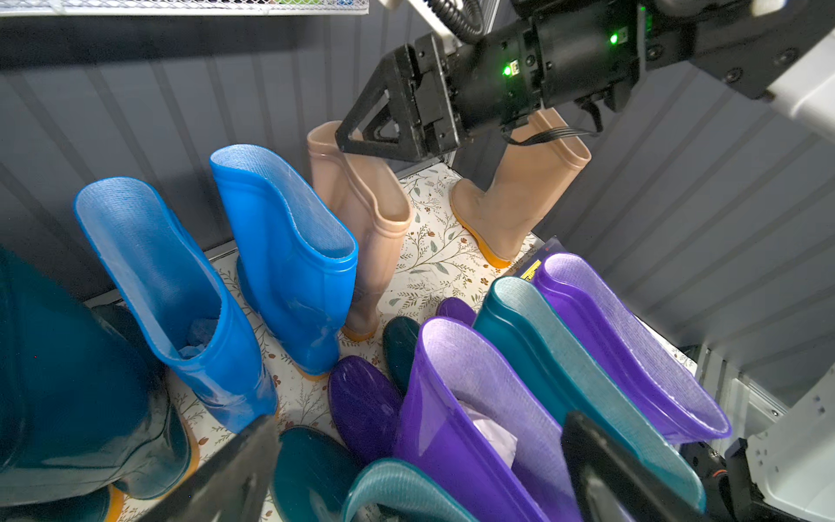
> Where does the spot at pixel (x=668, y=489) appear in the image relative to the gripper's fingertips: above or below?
Below
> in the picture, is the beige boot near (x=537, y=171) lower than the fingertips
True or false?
False
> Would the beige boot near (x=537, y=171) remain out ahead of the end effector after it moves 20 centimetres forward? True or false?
True
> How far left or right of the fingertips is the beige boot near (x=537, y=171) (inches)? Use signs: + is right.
7.4
